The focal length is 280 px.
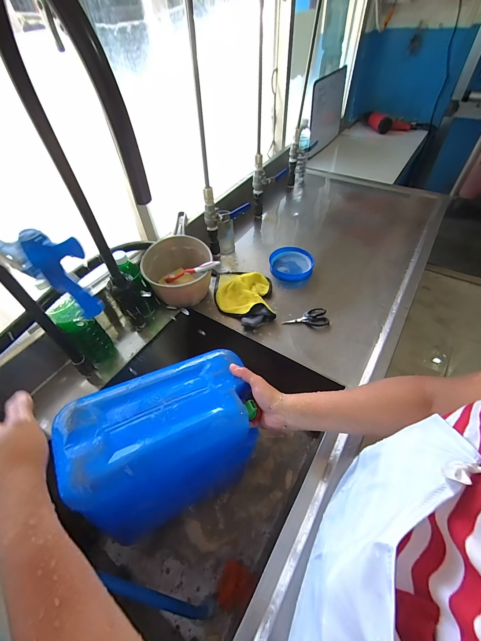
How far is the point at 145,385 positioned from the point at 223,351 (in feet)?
0.497

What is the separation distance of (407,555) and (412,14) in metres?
2.015

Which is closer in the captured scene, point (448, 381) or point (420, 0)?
point (448, 381)

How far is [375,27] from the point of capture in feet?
3.919

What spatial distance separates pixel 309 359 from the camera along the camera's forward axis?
1.972 ft

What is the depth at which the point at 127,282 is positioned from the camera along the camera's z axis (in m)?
0.568

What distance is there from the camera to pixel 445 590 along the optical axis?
159mm

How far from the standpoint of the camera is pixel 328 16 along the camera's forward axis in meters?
1.026

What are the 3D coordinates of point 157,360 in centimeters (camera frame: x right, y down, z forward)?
(-19.4, 9.3, 64.9)

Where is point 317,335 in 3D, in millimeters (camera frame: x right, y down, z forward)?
(178, 35, 641)

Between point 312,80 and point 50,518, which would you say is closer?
point 50,518

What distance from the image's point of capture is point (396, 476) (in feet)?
0.807

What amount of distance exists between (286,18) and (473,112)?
1.124m

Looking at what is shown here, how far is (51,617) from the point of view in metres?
0.192

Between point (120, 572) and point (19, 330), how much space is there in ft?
1.896

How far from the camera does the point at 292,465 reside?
774mm

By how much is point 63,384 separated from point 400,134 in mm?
1846

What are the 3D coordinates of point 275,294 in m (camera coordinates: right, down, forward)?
(0.090, -0.068, 0.722)

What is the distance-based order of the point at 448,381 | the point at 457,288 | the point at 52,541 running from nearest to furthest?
1. the point at 52,541
2. the point at 448,381
3. the point at 457,288

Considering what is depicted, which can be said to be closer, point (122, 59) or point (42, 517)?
point (42, 517)

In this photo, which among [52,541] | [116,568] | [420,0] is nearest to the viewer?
[52,541]

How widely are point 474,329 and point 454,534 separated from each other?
1.767 meters

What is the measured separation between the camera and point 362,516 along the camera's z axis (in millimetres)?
255
